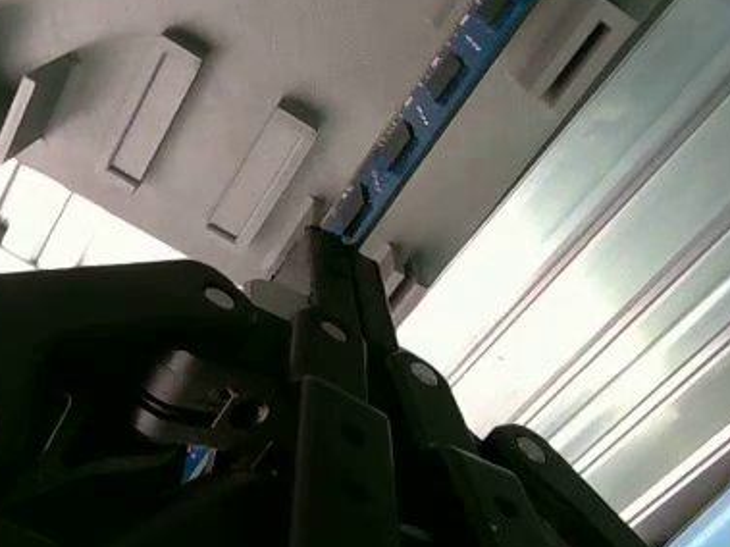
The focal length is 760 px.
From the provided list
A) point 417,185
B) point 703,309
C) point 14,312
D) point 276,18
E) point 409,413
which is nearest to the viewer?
point 14,312

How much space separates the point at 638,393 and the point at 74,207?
0.252 metres

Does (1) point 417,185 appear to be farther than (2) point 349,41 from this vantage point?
Yes

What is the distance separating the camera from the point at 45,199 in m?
0.301

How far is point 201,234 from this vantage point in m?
0.299

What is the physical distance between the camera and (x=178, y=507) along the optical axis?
77 mm

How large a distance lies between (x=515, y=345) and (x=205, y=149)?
152mm

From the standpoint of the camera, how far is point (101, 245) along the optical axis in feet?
1.016

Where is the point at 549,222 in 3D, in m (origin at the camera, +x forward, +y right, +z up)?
(0.309, 0.071, 0.019)

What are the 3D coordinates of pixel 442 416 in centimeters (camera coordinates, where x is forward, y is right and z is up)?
(12.0, 1.2, -2.2)

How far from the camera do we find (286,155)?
0.913 ft

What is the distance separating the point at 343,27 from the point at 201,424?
0.644 feet

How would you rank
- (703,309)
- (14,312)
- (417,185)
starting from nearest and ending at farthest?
(14,312) < (417,185) < (703,309)

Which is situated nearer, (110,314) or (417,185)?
(110,314)

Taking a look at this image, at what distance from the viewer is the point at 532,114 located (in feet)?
0.934

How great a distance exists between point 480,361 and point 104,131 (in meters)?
0.180

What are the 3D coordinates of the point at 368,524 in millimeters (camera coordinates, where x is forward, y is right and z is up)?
(80, 0, -27)

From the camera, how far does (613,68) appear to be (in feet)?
0.938

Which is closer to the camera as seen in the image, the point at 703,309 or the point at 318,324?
the point at 318,324

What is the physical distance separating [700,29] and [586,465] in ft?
0.616

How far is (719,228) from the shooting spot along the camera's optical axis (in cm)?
31.1

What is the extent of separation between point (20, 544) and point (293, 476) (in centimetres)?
2.9

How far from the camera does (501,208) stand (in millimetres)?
306
